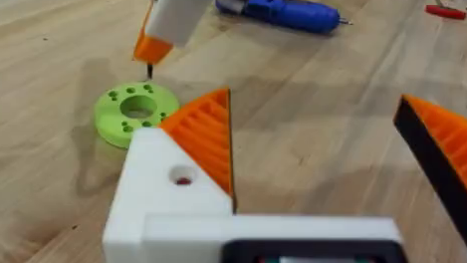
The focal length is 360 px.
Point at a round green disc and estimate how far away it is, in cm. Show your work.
Position in the image: (134, 106)
Edge pixels: (99, 133), (160, 86)
Size in pixels = sqrt((160 - 99)**2 + (133 - 86)**2) = 77 px
Physical size ~ 8.7 cm
Distance = focal length * physical size / size in pixels = 360 * 8.7 / 77 = 40.7 cm
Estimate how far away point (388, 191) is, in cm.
36.7
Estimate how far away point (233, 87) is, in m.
0.47
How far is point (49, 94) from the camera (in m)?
0.41
